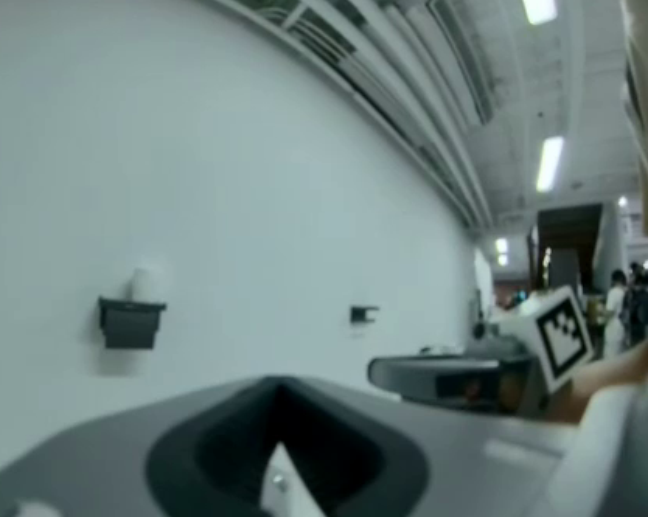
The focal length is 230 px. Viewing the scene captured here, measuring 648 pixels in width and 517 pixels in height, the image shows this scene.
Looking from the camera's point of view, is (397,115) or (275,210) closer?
(275,210)

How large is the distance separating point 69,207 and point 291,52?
137.0cm

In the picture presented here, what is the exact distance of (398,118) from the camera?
1.776 meters

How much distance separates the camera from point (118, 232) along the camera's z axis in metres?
0.494

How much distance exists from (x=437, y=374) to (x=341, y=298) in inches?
41.84

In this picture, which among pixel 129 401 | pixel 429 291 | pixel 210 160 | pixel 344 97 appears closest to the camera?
pixel 129 401

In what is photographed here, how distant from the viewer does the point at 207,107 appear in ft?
2.343

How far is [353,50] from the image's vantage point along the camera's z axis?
1166mm

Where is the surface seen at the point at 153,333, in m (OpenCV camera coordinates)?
(-0.428, 0.195, 0.481)

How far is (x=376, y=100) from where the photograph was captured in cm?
157.5

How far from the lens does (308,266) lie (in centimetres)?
104.6

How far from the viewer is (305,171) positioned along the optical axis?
107.8 centimetres

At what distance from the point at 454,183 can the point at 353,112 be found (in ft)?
6.336

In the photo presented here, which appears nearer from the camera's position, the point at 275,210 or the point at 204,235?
the point at 204,235

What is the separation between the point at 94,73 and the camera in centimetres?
40.0

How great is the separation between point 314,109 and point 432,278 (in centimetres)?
195.4

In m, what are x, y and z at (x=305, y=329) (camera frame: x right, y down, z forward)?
(-0.076, 0.316, 1.008)

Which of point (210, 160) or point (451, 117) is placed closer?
point (210, 160)

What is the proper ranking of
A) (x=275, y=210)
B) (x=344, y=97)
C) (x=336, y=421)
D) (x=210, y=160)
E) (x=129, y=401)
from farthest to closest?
(x=344, y=97) → (x=275, y=210) → (x=210, y=160) → (x=129, y=401) → (x=336, y=421)

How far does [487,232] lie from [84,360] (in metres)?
5.238

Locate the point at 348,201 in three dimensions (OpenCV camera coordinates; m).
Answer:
(0.145, -0.325, 1.323)

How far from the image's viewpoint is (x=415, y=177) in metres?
2.241

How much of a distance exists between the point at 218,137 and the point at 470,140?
2.634m
